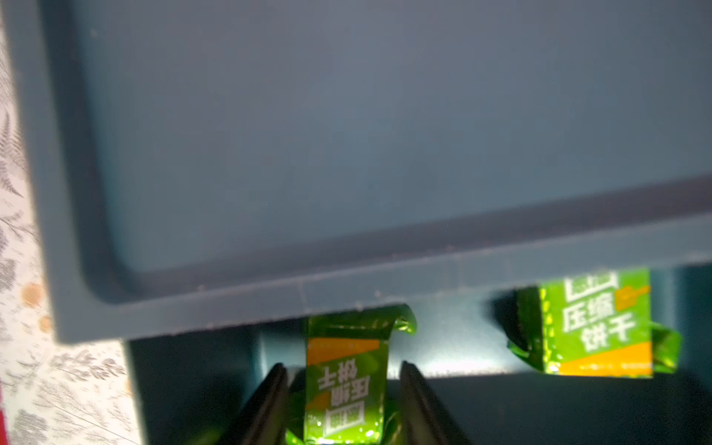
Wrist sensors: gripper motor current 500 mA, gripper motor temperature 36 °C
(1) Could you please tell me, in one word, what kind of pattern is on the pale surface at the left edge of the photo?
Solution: Floral
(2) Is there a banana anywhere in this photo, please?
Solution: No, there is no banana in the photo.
(3) The point at (583, 341) closer than the point at (599, 74)?
Solution: no
(4) Quick one: depth of the green cookie @ (345, 388)?
Solution: around 84 millimetres
(5) Find which of the point at (338, 388) and the point at (470, 396) lies farther from the camera.
Solution: the point at (470, 396)
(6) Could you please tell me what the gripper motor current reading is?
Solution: The gripper motor current is 500 mA.
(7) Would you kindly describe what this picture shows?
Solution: Two shiny green and orange packets with white Chinese writing lie in a blue-grey drawer or container, below a large blue-grey panel with a raised rim, with dark gripper fingertips at the bottom edge.
